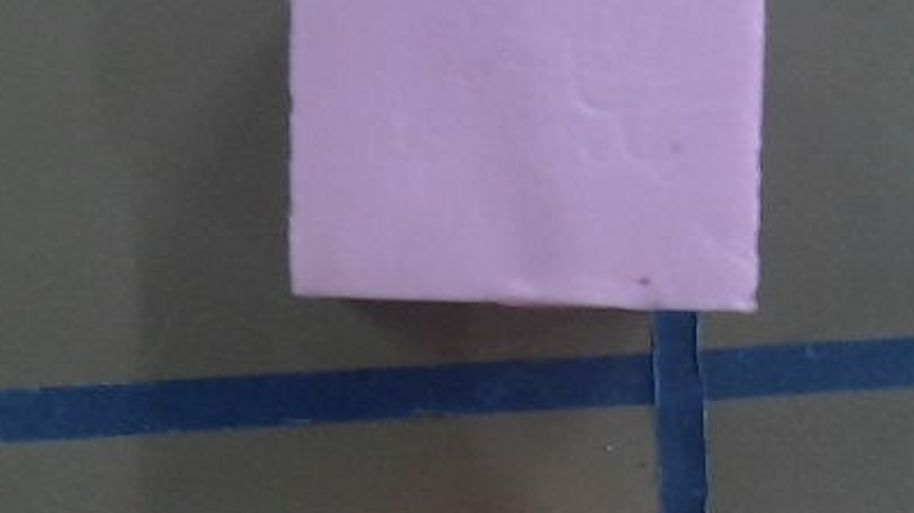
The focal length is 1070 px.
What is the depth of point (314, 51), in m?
0.137
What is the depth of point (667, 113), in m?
0.141
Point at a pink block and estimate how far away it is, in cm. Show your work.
Position in the image: (530, 17)
Edge pixels: (292, 62), (762, 74)
Apparent size = sqrt((762 - 292)**2 + (74 - 62)**2) = 470 px
Real size ~ 6.2 cm
Distance from the camera = focal length * real size / apparent size = 1070 * 6.2 / 470 = 14.1 cm
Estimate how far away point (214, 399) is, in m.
0.195
